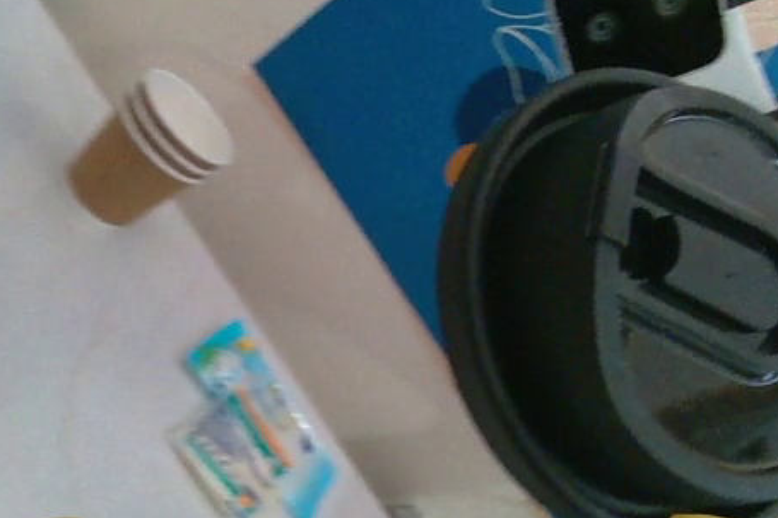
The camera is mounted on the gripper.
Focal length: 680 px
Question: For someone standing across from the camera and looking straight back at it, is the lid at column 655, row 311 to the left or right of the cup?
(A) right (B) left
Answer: B

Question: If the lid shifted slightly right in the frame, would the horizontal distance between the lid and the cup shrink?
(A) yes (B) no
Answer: B

